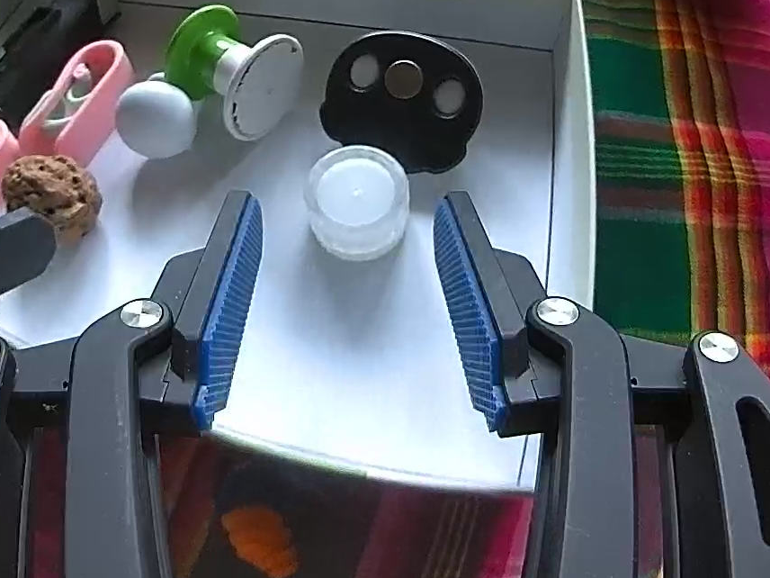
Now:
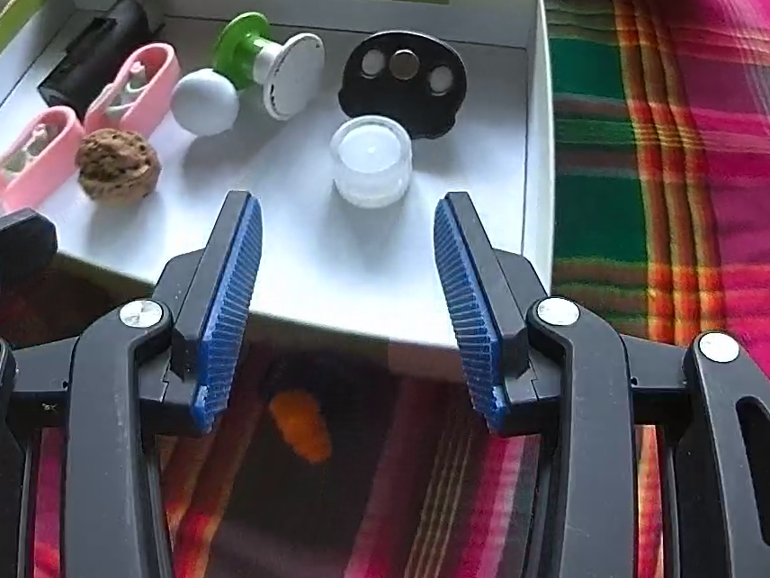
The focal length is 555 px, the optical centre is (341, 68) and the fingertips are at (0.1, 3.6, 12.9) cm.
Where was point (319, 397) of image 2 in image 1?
[282, 513]
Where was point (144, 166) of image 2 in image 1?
[77, 203]
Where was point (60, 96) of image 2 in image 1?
out of view
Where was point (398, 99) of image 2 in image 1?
[395, 122]
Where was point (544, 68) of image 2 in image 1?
[581, 74]
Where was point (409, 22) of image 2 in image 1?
[411, 16]
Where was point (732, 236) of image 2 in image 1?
out of view
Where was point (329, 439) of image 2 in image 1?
[295, 555]
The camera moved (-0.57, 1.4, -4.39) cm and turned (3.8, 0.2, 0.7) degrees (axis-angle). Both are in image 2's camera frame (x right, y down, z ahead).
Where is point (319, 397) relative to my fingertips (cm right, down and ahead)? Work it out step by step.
Match in image 1: (282, 513)
Lens distortion: too large to triangulate
Depth by eye ≈ 12.4 cm
Right of the camera ≈ -0.6 cm
Down from the camera ≈ 8.4 cm
Offset = (right, down, depth) - fingertips = (-0.6, 8.4, 12.4) - (0.1, 3.6, 12.9) = (-0.7, 4.8, -0.5) cm
If I closed now, would that point be between the fingertips? no
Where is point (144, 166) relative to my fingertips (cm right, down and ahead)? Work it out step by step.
Match in image 1: (77, 203)
Lens distortion: too large to triangulate
Depth by eye ≈ 17.8 cm
Right of the camera ≈ -6.7 cm
Down from the camera ≈ 3.3 cm
Offset = (right, down, depth) - fingertips = (-6.7, 3.3, 17.8) - (0.1, 3.6, 12.9) = (-6.8, -0.3, 4.9) cm
If I closed now, would that point be between the fingertips? no
